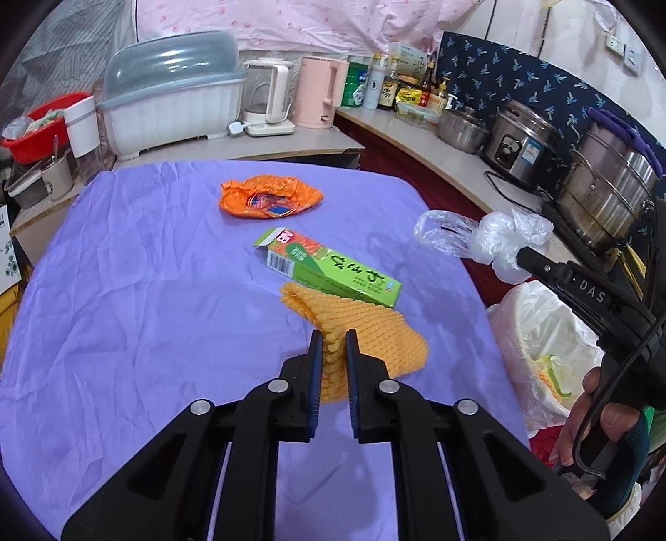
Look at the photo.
| distance camera to the purple tablecloth located at (146, 291) | 22.4 cm. |
| distance camera to the orange wrapper located at (271, 196) | 35.9 cm. |
| distance camera to the green box located at (333, 270) | 26.4 cm. |
| distance camera to the pink kettle located at (319, 91) | 63.5 cm. |
| distance camera to the covered dish rack located at (175, 95) | 40.2 cm. |
